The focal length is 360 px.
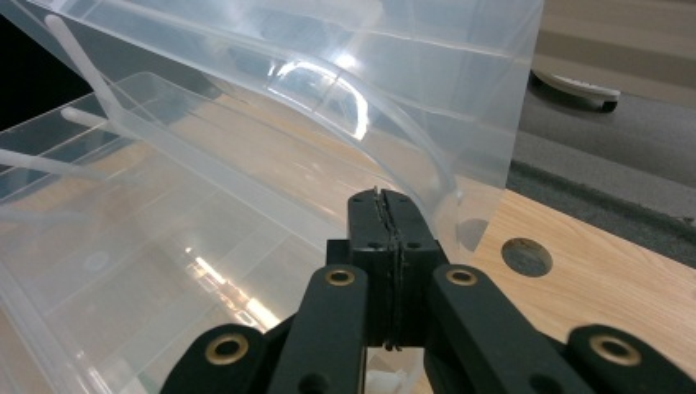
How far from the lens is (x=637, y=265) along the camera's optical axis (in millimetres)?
354

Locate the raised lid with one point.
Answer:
[329, 74]

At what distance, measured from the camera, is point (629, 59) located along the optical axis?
1050mm

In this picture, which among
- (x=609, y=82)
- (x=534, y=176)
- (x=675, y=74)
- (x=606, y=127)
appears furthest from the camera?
(x=606, y=127)

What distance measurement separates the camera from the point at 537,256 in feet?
1.213

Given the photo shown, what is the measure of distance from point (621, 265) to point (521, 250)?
94mm

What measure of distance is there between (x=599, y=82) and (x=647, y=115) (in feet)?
2.073

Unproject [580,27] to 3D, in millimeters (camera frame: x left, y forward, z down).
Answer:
(-712, 1081, -518)

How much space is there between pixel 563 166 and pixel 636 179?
233 millimetres

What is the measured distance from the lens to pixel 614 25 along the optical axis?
1.030 meters

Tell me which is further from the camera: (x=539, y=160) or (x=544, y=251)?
(x=539, y=160)

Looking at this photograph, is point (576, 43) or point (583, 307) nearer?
point (583, 307)

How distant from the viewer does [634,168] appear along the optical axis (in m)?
1.302

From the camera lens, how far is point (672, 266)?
13.78 inches

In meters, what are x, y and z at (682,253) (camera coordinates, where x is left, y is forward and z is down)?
(-0.987, 1.045, 0.168)

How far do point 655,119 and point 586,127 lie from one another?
0.299 m

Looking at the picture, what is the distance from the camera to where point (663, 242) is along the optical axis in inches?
42.38

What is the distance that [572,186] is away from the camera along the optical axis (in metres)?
1.264
